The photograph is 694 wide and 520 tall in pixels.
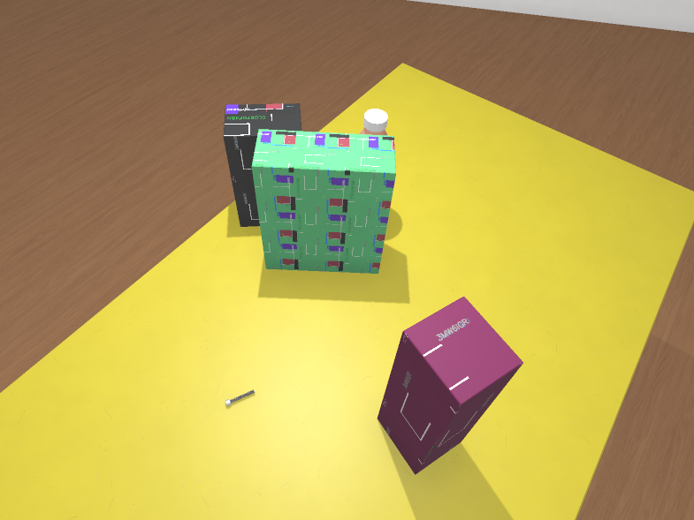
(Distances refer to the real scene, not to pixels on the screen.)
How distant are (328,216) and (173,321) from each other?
0.25 meters

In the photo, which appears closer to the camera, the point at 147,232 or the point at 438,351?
the point at 438,351

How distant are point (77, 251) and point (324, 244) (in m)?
1.45

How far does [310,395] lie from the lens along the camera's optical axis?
60.9 centimetres

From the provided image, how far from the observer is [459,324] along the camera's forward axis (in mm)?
425

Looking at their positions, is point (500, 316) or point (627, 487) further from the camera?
point (627, 487)

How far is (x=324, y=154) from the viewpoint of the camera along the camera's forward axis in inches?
22.52

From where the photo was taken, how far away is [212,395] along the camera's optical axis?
603mm

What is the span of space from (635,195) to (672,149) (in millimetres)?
1784

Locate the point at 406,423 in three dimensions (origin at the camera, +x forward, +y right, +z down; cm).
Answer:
(51.1, 6.1, 16.8)

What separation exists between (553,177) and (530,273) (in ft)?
0.73

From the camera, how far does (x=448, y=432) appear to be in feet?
1.50

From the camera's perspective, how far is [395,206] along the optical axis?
80.2 centimetres

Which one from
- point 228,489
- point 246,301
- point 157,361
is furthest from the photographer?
point 246,301

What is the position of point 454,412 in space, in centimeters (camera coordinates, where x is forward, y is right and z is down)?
(39.8, 8.6, 12.2)

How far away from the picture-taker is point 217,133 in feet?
7.16

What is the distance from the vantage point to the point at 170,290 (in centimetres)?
68.8

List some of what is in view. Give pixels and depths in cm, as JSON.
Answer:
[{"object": "box", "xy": [444, 381], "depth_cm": 39.3}]
